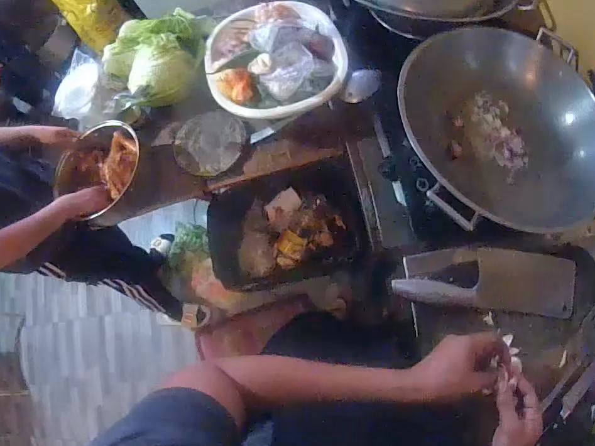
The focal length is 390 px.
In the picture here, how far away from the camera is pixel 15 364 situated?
1.53 metres

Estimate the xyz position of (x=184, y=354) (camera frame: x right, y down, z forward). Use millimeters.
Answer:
(-443, 523, 1426)

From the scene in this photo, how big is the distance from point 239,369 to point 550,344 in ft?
1.45

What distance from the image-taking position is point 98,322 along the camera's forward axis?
1.52m

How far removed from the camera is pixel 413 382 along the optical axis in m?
0.37

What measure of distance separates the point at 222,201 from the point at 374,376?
893 millimetres

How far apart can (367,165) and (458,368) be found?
501mm

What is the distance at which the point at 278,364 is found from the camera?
39.2 centimetres

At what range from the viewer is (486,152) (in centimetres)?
63.8

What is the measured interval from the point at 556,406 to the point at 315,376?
371 mm

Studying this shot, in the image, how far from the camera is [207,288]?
1.38 metres

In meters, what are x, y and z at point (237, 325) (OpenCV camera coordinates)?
(-0.232, 0.402, 1.476)

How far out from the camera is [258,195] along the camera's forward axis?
1.18m

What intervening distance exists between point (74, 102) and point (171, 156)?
1.023ft

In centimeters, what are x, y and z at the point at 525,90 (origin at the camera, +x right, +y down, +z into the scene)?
(44.0, -26.0, 61.3)

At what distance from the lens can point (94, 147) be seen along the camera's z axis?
88.4 cm

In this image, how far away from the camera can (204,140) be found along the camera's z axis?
0.88m
